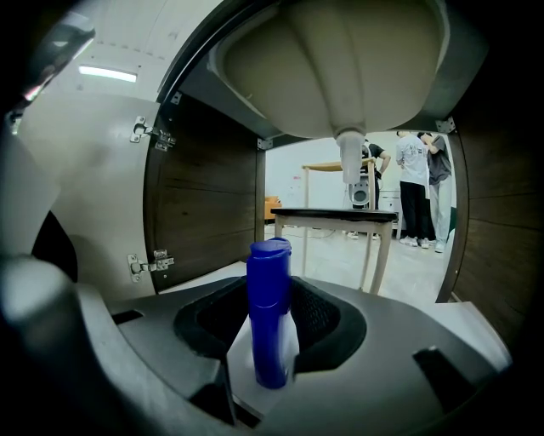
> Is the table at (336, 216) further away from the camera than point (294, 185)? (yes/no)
no
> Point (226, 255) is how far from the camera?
around 39.4 cm
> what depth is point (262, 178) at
around 53.8 cm
